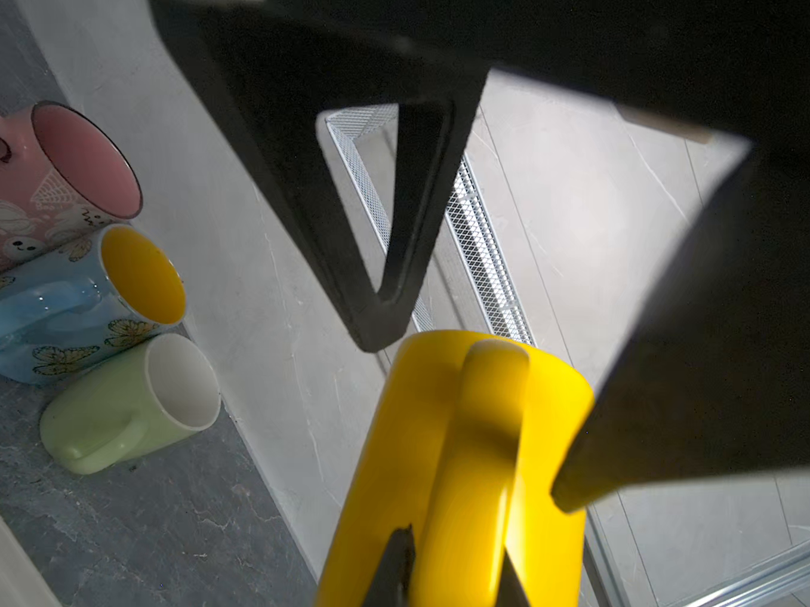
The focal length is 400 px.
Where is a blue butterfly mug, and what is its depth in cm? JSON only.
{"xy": [82, 302], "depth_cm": 27.2}
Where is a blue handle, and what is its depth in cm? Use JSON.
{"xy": [30, 308], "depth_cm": 24.7}
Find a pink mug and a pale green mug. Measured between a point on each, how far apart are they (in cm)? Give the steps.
Pink mug: pixel (34, 181), depth ≈ 27.3 cm
Pale green mug: pixel (146, 400), depth ≈ 29.8 cm
Gap in the image plane ≈ 15.6 cm
Depth gap = 29.8 − 27.3 = 2.5 cm
Distance = √(gap in the image plane² + depth gap²) = √(15.6² + 2.5²) = 15.8 cm
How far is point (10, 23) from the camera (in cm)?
44.7
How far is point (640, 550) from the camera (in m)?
0.676
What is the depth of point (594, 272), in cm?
59.5
